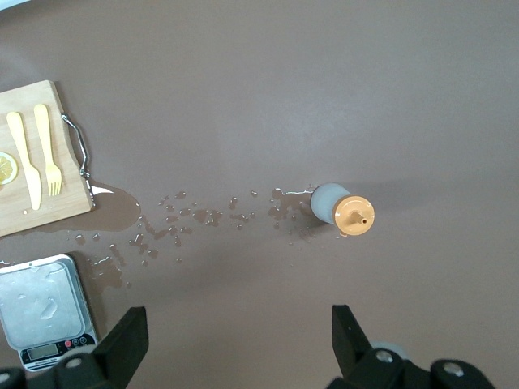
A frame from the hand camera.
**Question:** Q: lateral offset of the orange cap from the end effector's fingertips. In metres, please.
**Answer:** right 0.135

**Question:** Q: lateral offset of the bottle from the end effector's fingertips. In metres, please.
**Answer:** right 0.113

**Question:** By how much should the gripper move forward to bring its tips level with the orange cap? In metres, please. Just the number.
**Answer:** 0.250

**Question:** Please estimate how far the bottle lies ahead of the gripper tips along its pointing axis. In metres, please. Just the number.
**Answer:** 0.267

